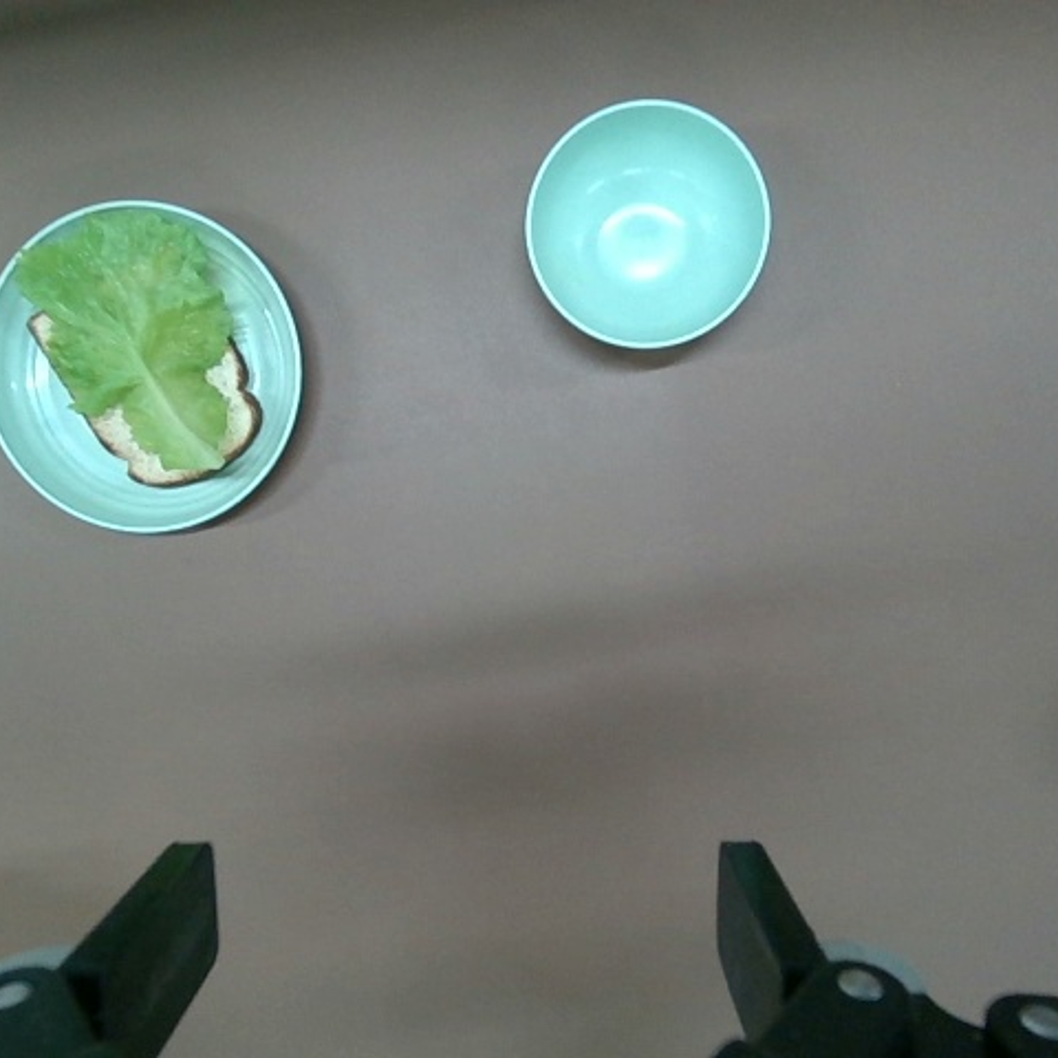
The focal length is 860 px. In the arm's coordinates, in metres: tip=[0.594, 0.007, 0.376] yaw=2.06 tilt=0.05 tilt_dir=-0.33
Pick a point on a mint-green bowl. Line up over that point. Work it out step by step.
Mint-green bowl: pixel (651, 203)
Where the gripper would land: (528, 563)
Gap right in the picture ~ 0.077 m
Gap up in the picture ~ 0.216 m
Picture right, in the arm's axes = (cos(yaw), sin(yaw)) = (cos(2.06), sin(2.06)) = (-0.470, 0.883)
Picture up, in the arm's axes = (-sin(yaw), cos(yaw)) = (-0.883, -0.470)
Move = gap right * picture right + gap up * picture up = 0.077 * (-0.470, 0.883) + 0.216 * (-0.883, -0.470) = (-0.227, -0.034) m
Target = tip + move = (0.594, 0.007) + (-0.227, -0.034) = (0.367, -0.027) m
Length of the move = sqrt((-0.227)**2 + (-0.034)**2) = 0.230 m
Lined up already (within 0.02 m)? 0.230 >= 0.02, so no
